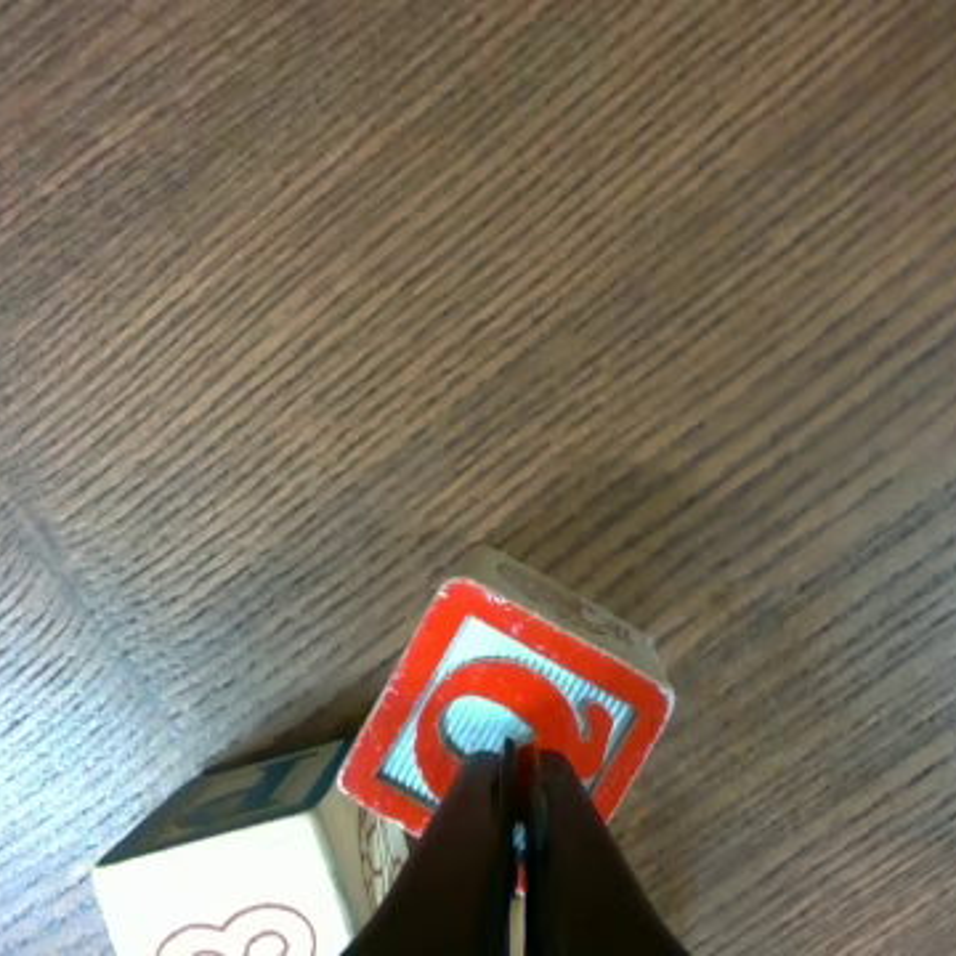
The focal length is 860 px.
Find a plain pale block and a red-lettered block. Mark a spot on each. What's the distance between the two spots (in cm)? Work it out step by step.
Plain pale block: pixel (258, 861), depth ≈ 10.0 cm
Red-lettered block: pixel (524, 667), depth ≈ 9.6 cm
Difference across the image ≈ 3.9 cm
Depth difference = 10.0 − 9.6 = 0.4 cm
Distance = √(difference across the image² + depth difference²) = √(3.9² + 0.4²) = 3.9 cm
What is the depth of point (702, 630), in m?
0.127
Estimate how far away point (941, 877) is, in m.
0.127
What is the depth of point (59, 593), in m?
0.131
